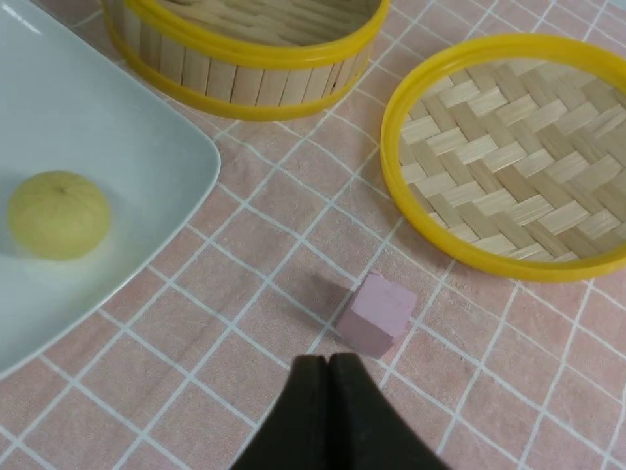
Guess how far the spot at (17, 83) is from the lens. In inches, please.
~16.5 in
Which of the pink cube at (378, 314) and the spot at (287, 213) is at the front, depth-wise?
the pink cube at (378, 314)
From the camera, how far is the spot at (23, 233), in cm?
~32.9 cm
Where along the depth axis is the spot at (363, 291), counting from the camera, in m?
~0.363 m
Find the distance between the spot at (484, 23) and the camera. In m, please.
~0.600 m
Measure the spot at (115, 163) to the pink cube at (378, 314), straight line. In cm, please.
~20.6 cm
